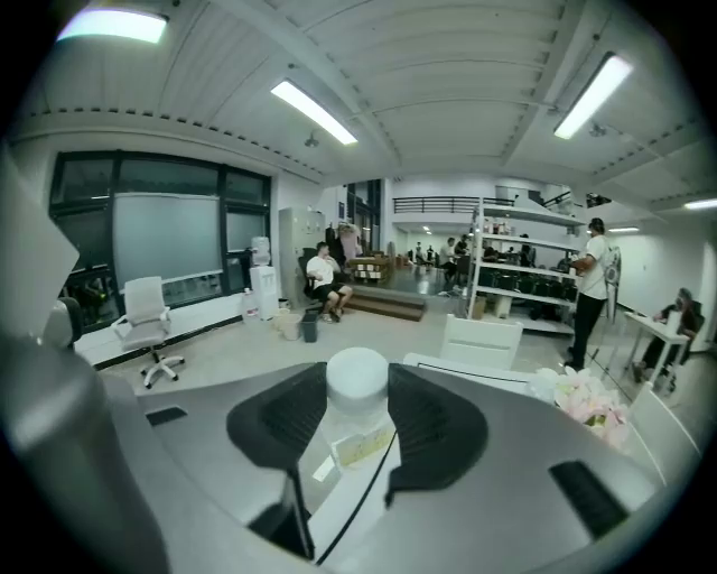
Let me know the depth of the point at (226, 270). Tell me briefly.
That's 7.8 ft.

In this image, which is closer: the point at (361, 161) or the point at (499, 314)? Tell me briefly.
The point at (499, 314) is the nearer one.

Is the point at (277, 213) out past 20 ft from the camera?
nope

Tell me how far into the scene the point at (476, 227) sits, measured from the camera. Tell me briefly.
Close to 7.8 ft.

Please report the distance between the lens and the point at (472, 260). Tell me briefly.
Maybe 8.5 ft.

In this picture, how far from the camera is the point at (497, 338)? Tell me briefly.
Around 2.1 ft.

